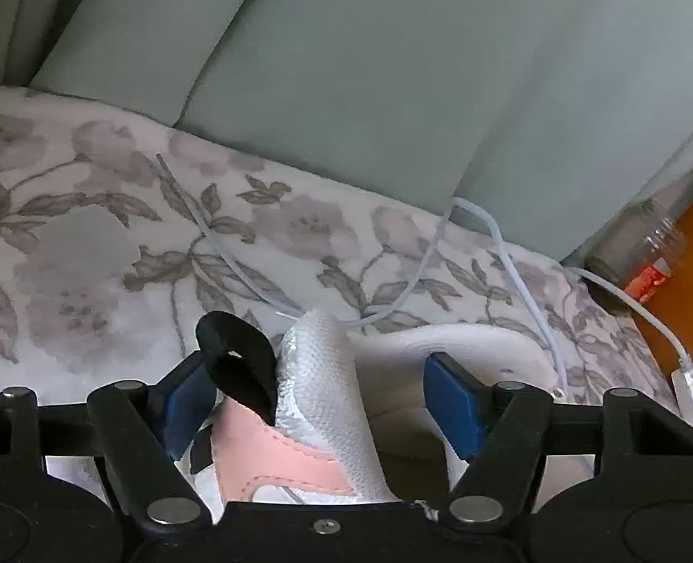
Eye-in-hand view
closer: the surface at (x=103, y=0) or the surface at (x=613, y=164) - the surface at (x=103, y=0)
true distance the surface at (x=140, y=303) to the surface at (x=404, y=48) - 21.8 cm
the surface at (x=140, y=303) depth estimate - 23.0 cm
